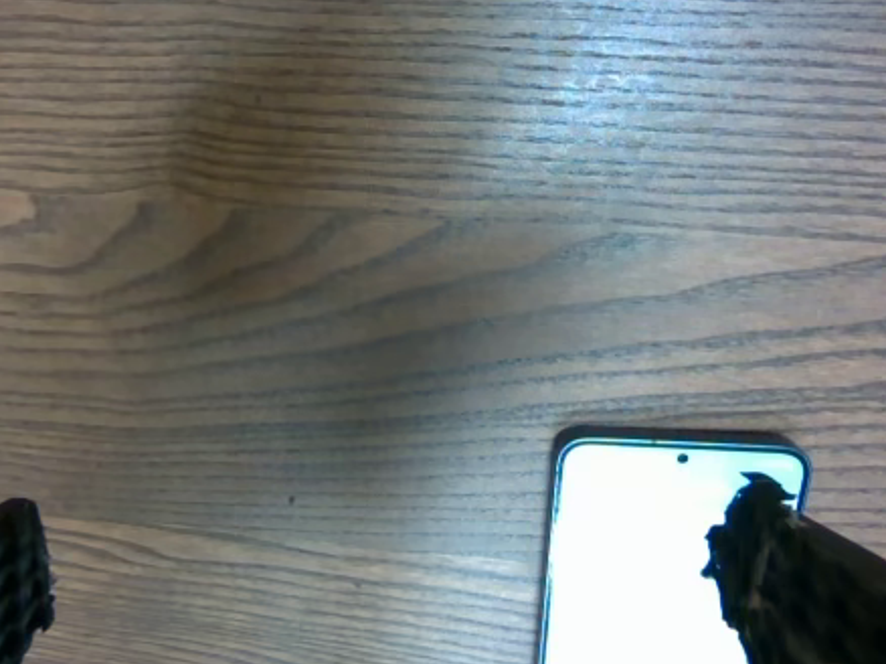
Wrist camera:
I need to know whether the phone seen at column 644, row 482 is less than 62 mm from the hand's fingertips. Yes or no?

no

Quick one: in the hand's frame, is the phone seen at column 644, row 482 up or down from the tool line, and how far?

down 73 mm

